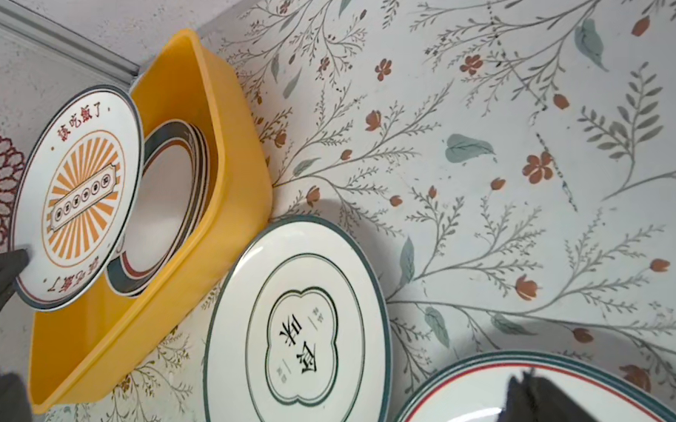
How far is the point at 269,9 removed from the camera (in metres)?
0.513

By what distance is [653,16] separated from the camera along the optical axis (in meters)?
0.265

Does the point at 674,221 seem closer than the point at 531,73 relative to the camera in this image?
Yes

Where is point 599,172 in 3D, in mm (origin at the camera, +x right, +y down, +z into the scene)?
(129, -21, 268)

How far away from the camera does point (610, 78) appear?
0.894 feet

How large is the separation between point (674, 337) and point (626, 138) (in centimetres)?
8.6

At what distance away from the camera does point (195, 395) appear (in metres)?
0.442

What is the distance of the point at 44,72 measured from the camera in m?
0.704

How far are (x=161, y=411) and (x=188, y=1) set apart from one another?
0.455 meters

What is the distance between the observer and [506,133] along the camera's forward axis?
305 millimetres

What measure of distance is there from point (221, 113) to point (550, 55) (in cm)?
24.2

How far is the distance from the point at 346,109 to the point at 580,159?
0.585 feet

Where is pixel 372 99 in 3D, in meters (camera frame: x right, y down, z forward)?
(0.025, -0.082, 0.382)

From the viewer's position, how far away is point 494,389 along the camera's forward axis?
10.56 inches

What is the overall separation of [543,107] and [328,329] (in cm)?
18.9

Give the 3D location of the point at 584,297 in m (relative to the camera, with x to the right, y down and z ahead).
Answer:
(0.115, 0.035, 0.263)

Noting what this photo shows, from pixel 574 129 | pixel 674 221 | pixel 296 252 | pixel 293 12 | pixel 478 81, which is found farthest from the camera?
pixel 293 12

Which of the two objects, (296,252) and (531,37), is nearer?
(531,37)

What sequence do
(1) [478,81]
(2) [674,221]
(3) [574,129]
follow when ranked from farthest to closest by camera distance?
(1) [478,81] > (3) [574,129] > (2) [674,221]

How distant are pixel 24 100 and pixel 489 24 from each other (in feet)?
2.210

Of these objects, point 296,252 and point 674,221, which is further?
point 296,252

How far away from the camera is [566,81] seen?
287 millimetres

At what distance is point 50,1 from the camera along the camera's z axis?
2.076 feet
